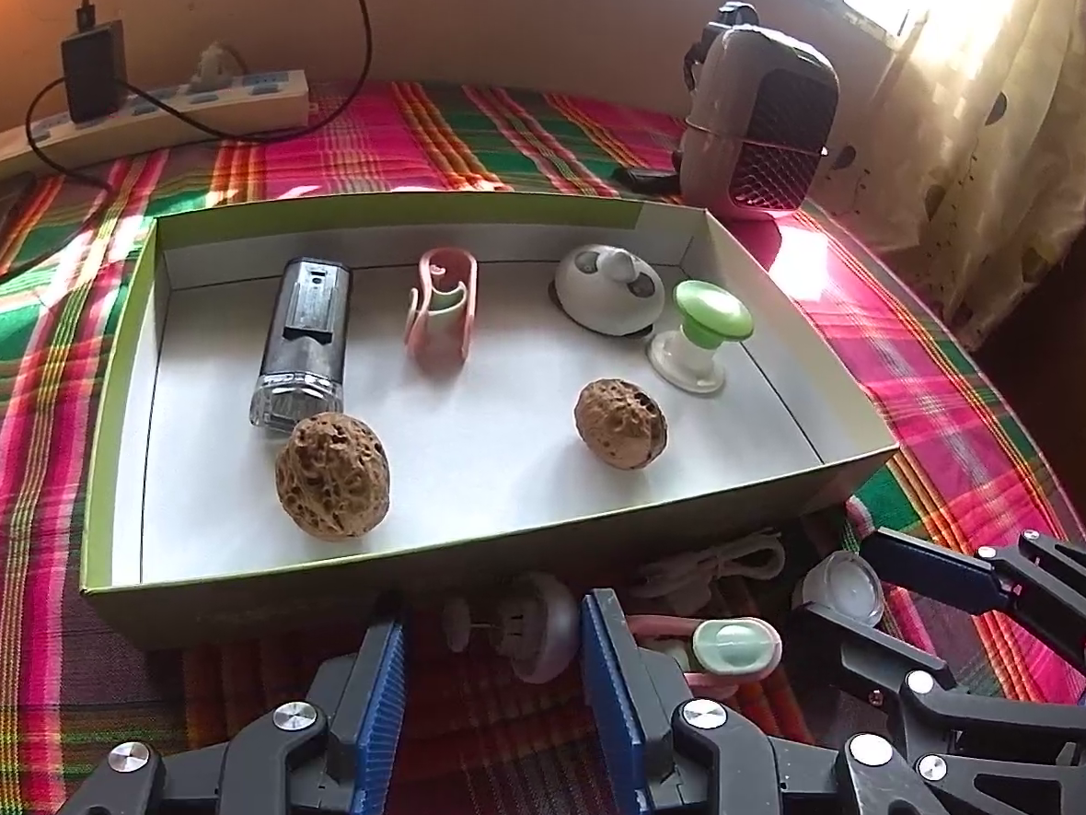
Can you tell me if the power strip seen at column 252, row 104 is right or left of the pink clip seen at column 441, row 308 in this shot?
Left
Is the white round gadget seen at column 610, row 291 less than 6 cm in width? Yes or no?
Yes
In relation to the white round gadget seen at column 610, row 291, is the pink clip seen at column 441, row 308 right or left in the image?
Left
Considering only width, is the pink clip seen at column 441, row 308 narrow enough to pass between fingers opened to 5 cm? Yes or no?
Yes
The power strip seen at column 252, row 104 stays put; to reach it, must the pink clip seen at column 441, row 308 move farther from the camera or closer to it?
Farther
